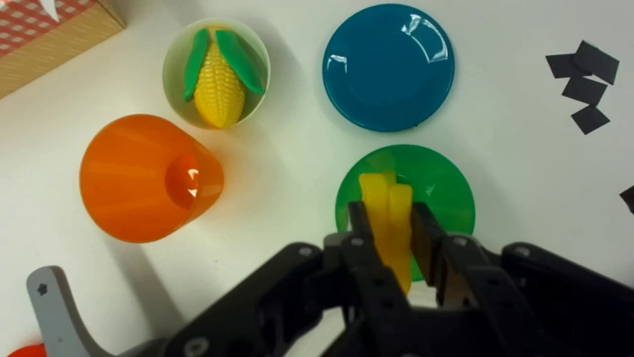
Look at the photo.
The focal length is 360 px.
[request] which is nearer, the green cup at (446, 183) or the orange cup at (133, 169)
A) the green cup
B) the orange cup
[reply] A
[request] need distance the orange cup at (133, 169) to the green cup at (446, 183)
A) 14 in
B) 8 in
C) 5 in
[reply] B
[request] For this image, determine the depth of the blue lid at (389, 69).
A) 20 in
B) 11 in
[reply] B
[request] How far off is the surface at (144, 106) from whoever took this picture?
A) 6 in
B) 12 in
C) 22 in
D) 41 in
[reply] B
[request] Check whether the distance from the camera to the surface at (205, 307) exceeds 8 in.
A) No
B) Yes
[reply] B
[request] In this picture, how far from the camera is the surface at (382, 71)?
A) 11 in
B) 5 in
C) 7 in
[reply] A
[request] i need the depth for the surface at (397, 51)
A) 11 in
B) 6 in
C) 3 in
[reply] A
[request] Distance of the surface at (406, 43) from the lens?
A) 11 in
B) 31 in
C) 18 in
[reply] A
